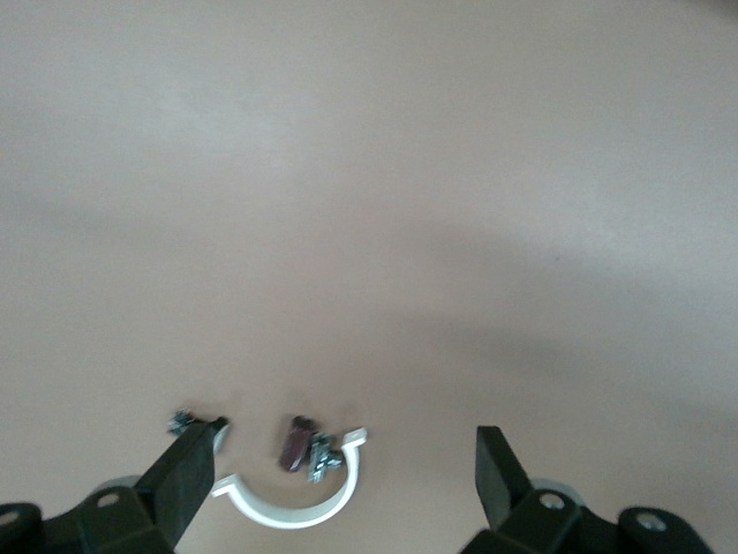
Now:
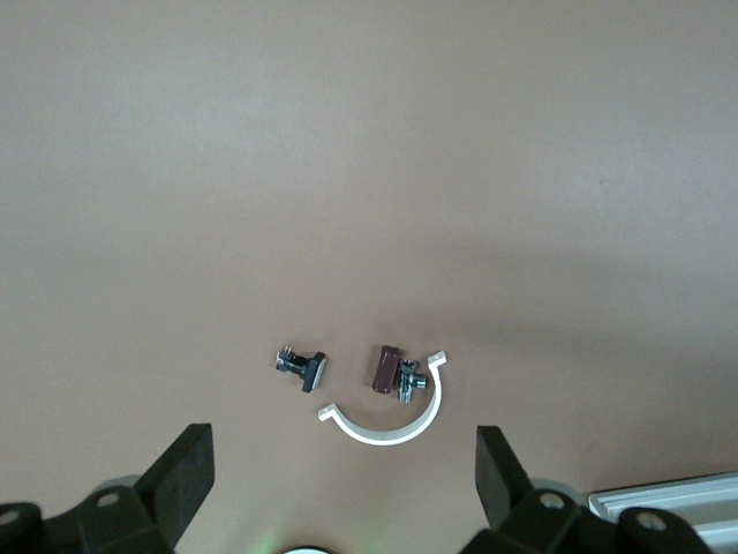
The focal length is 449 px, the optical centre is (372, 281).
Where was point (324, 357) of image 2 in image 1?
[227, 422]
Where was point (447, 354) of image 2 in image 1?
[369, 432]
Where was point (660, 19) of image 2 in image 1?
[637, 86]
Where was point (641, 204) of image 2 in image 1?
[599, 288]
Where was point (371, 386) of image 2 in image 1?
[279, 459]
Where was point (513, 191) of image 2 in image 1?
[458, 258]
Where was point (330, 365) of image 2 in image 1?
[234, 431]
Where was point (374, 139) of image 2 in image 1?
[303, 182]
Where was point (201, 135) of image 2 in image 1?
[97, 156]
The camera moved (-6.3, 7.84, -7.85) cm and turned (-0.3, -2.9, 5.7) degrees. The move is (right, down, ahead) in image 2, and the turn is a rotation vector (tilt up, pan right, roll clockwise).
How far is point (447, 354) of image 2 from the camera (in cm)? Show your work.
Same point in image 1: (369, 432)
Lens distortion: small
With the camera's turn undone = (369, 432) rotated by (0.3, 2.9, -5.7) degrees = (407, 428)
Parallax in y = 428 - 354 = 74 px
Pixels from centre = 428 - 281 = 147 px
Depth = (focal length * move down - pixels from centre * move ahead) / parallax = (449 * 7.84 - 147 * (-7.85)) / 74 = (3520.16 - (-1153.95)) / 74 = 4674.11 / 74 = 63.2 cm
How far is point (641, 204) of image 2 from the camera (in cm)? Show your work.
Same point in image 1: (599, 288)
Lens distortion: small
With the camera's turn undone = (599, 288) rotated by (0.3, 2.9, -5.7) degrees = (628, 261)
Parallax in y = 261 - 204 = 57 px
Pixels from centre = 261 - 281 = -20 px
Depth = (focal length * move down - pixels from centre * move ahead) / parallax = (449 * 7.84 - (-20) * (-7.85)) / 57 = (3520.16 - 157) / 57 = 3363.16 / 57 = 59.0 cm
